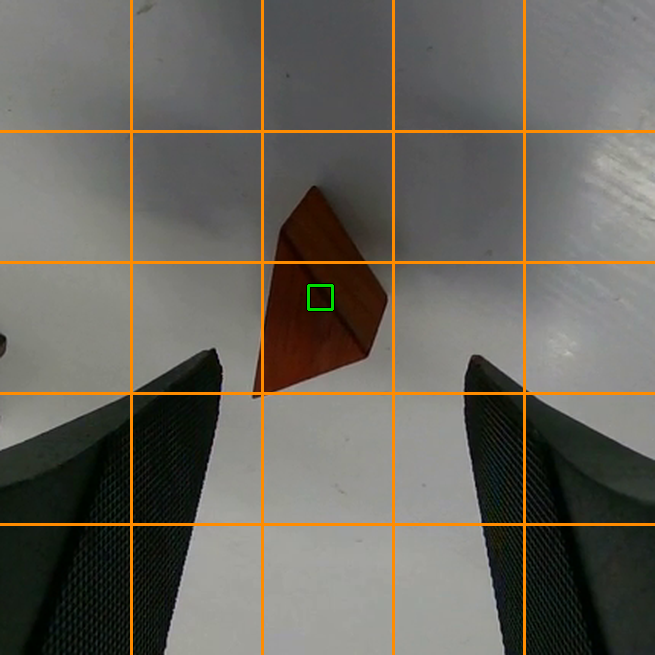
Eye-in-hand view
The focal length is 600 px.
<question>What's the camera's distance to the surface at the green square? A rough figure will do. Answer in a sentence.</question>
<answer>I'd estimate 151 mm.</answer>
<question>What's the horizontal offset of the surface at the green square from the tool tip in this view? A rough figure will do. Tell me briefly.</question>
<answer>5 mm to the left or so.</answer>
